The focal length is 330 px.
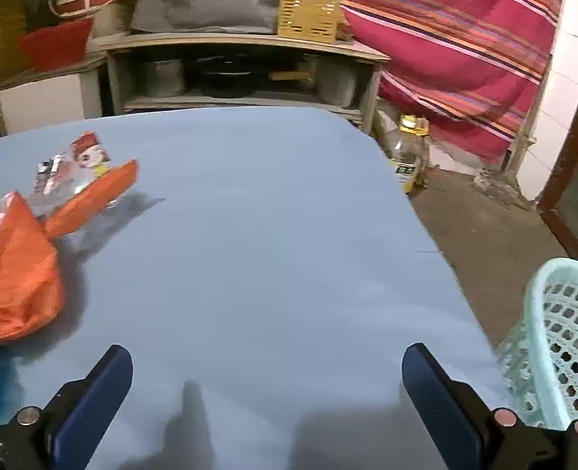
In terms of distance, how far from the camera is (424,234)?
254mm

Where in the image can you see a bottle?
(411, 152)

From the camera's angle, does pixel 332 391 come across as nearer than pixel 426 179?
Yes

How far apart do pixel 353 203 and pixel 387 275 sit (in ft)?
0.27

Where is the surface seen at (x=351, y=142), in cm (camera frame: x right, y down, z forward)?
(7.4, -10.9, 37.2)

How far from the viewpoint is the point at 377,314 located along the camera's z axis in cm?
18.9

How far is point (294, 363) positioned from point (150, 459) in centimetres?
8.6

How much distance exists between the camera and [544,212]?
1343 millimetres

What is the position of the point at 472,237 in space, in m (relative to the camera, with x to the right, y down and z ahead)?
(0.718, -0.001, 1.139)

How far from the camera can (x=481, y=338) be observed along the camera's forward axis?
18.0cm

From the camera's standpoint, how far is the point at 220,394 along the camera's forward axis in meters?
0.14

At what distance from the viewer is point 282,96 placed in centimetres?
91.4

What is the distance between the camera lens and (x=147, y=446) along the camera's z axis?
4.51 inches

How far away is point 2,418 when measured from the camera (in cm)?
10.0

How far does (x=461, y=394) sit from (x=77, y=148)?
247mm

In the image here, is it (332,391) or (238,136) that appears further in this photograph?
(238,136)

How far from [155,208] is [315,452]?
0.675 feet

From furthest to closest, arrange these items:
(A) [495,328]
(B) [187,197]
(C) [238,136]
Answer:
1. (A) [495,328]
2. (C) [238,136]
3. (B) [187,197]
